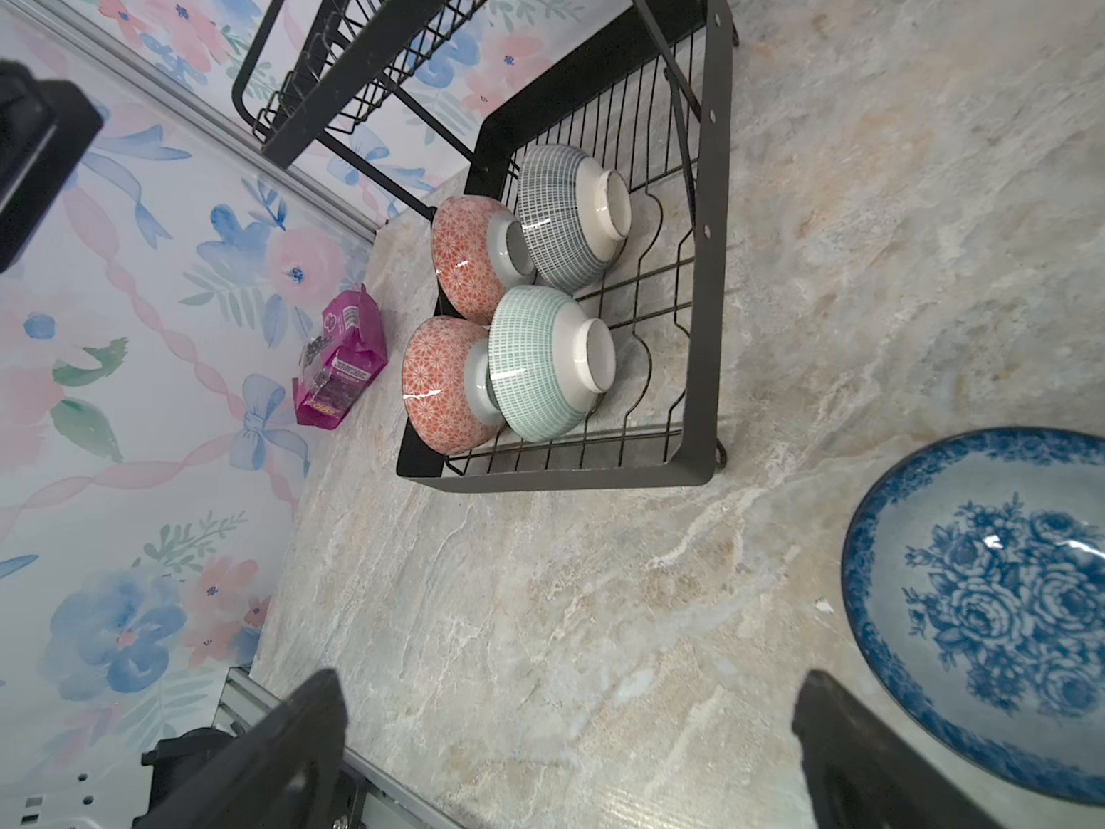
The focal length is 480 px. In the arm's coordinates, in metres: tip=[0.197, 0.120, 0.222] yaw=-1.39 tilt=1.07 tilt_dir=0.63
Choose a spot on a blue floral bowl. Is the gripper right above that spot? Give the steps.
Blue floral bowl: at (1068, 597)
Where the gripper would land: (836, 684)
Gap right in the picture ≈ 0.097 m
Gap up in the picture ≈ 0.032 m
Picture right, in the arm's axes = (cos(yaw), sin(yaw)) = (cos(-1.39), sin(-1.39)) = (0.180, -0.984)
Picture up, in the arm's axes = (-sin(yaw), cos(yaw)) = (0.984, 0.180)
Move = gap right × picture right + gap up × picture up = 0.097 × (0.180, -0.984) + 0.032 × (0.984, 0.180) = (0.049, -0.090) m
Goal = tip + move = (0.197, 0.120) + (0.049, -0.090) = (0.246, 0.030) m
Length of the move = √(0.049² + (-0.090)²) = 0.102 m
Lined up (within 0.02 m)? 0.102 ≥ 0.02, so no
